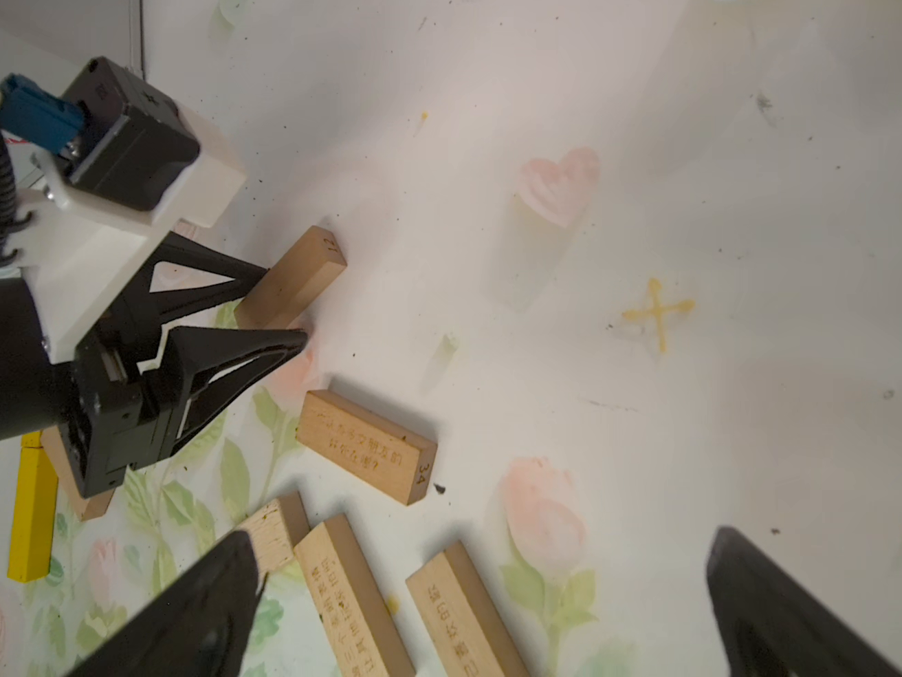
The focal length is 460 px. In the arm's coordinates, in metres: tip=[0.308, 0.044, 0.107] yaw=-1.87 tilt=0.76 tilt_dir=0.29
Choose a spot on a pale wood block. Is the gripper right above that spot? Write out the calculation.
Pale wood block: pixel (366, 443)
Going straight down, the gripper lands at: (603, 455)
Gap right in the image ~ -0.108 m
Gap up in the image ~ -0.003 m
Image right, in the arm's axes = (cos(yaw), sin(yaw)) = (cos(-1.87), sin(-1.87)) = (-0.295, -0.956)
Image up, in the arm's axes = (-sin(yaw), cos(yaw)) = (0.956, -0.295)
Move = gap right * image right + gap up * image up = -0.108 * (-0.295, -0.956) + (-0.003) * (0.956, -0.295) = (0.029, 0.104) m
New position = tip + move = (0.308, 0.044) + (0.029, 0.104) = (0.337, 0.148) m
Length of the move = sqrt(0.029**2 + 0.104**2) = 0.108 m
Lined up (within 0.02 m)? 0.108 >= 0.02, so no
